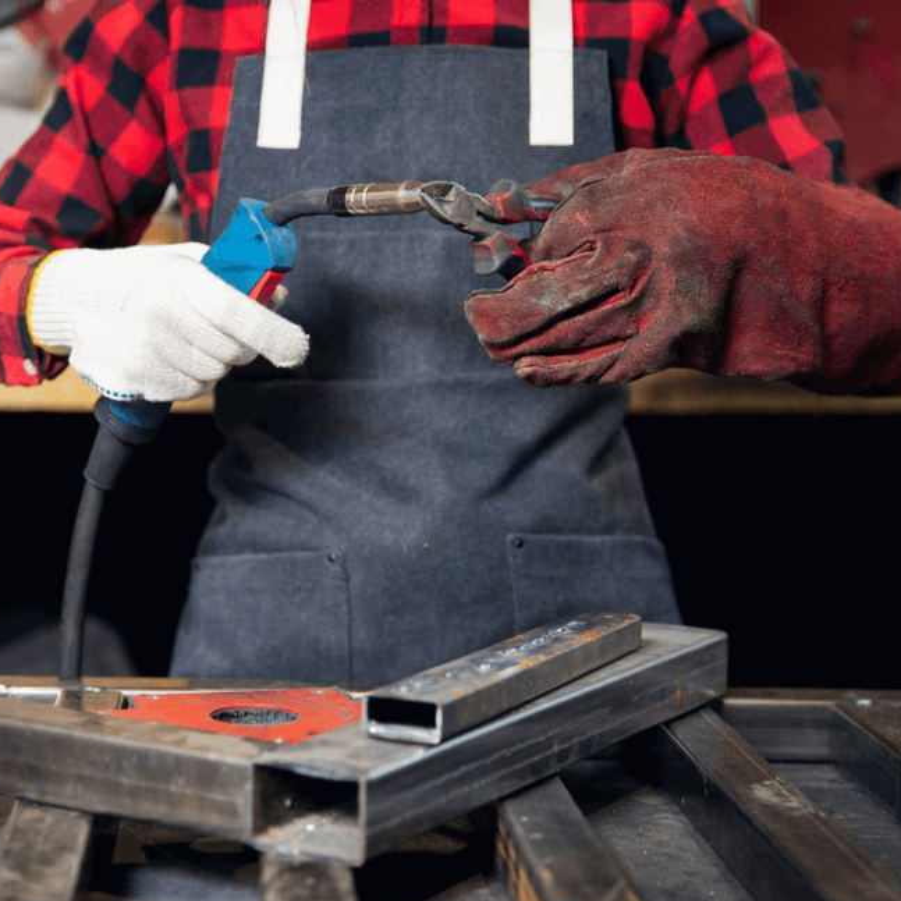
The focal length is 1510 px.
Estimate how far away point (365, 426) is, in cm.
105.1
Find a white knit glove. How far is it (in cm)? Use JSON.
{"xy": [151, 320], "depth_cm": 91.3}
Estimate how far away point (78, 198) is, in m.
1.130
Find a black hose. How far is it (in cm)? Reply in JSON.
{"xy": [78, 581], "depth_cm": 98.3}
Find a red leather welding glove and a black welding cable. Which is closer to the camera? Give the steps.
Red leather welding glove: at (716, 279), depth ≈ 85.3 cm
Black welding cable: at (92, 515), depth ≈ 97.6 cm
Comparison: 85.3 < 97.6
Answer: red leather welding glove
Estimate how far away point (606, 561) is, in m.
1.058
